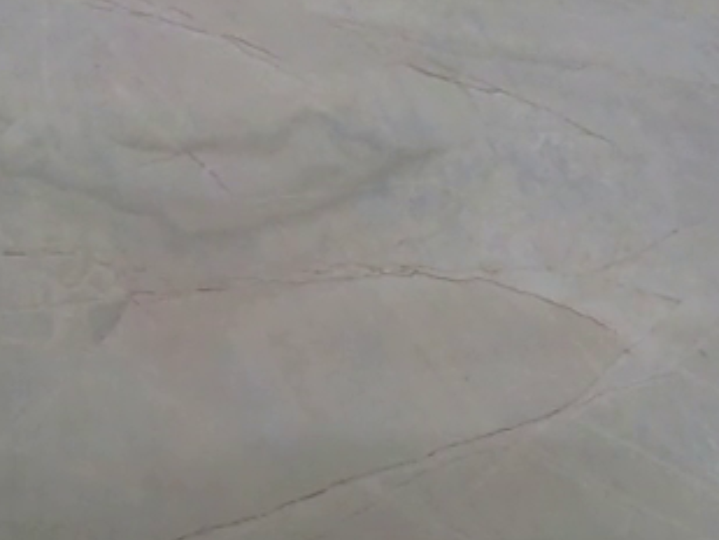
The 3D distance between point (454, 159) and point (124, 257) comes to 7.9 cm.
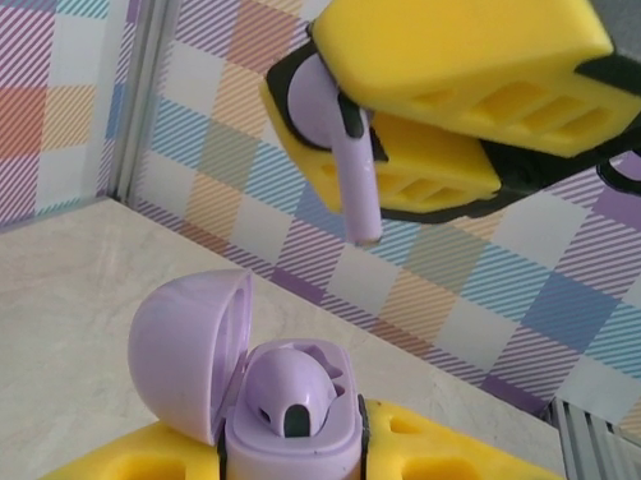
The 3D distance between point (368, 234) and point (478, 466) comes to 3.5 cm.
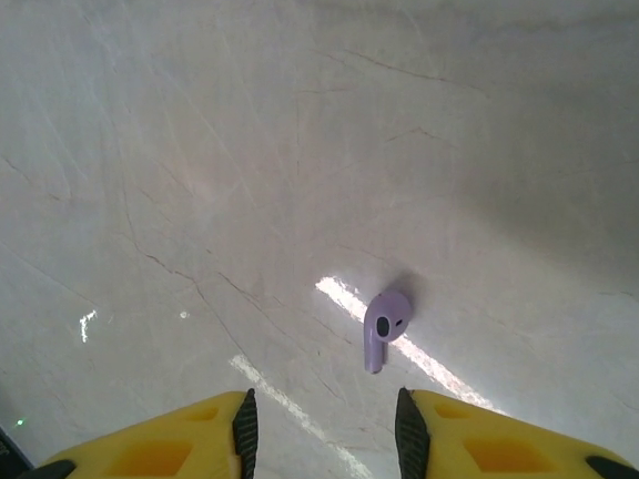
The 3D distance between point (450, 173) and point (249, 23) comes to 8.2 cm.
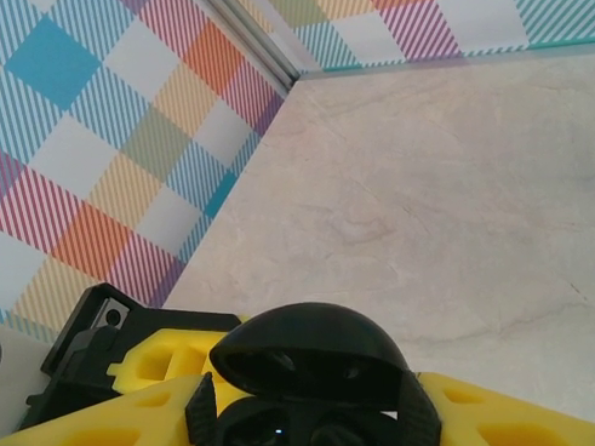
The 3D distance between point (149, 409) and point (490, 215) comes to 43.9 cm.
